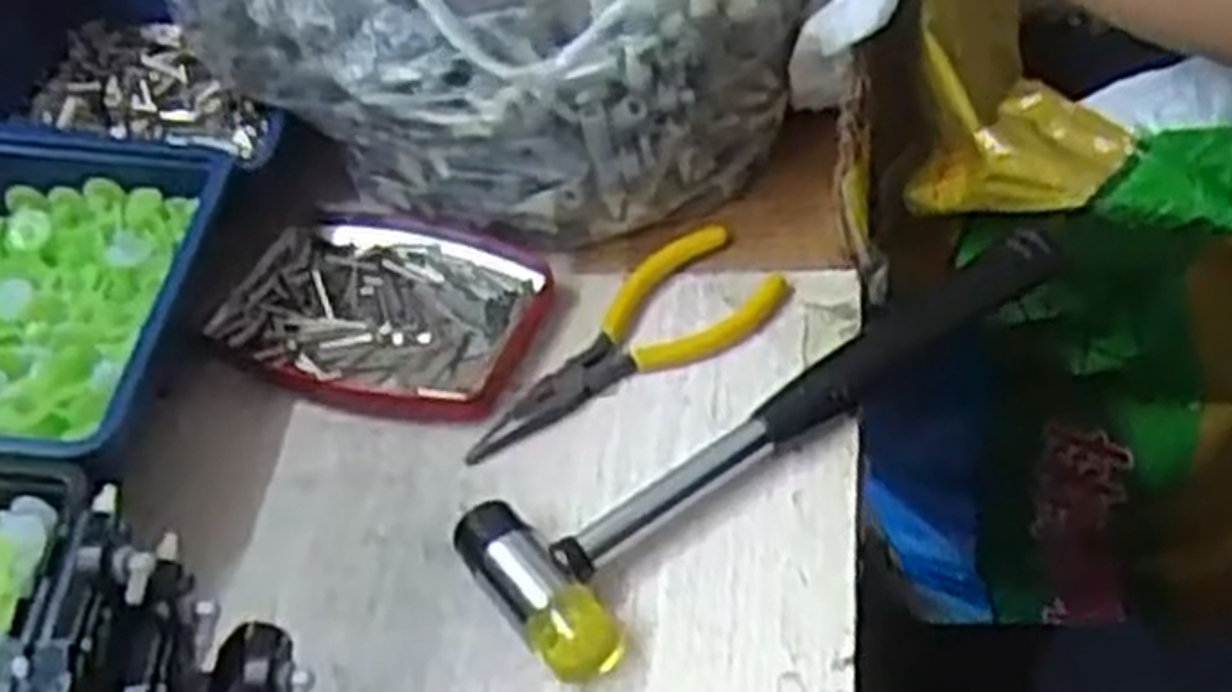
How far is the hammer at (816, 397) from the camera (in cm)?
45.5
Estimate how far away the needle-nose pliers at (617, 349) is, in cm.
48.8
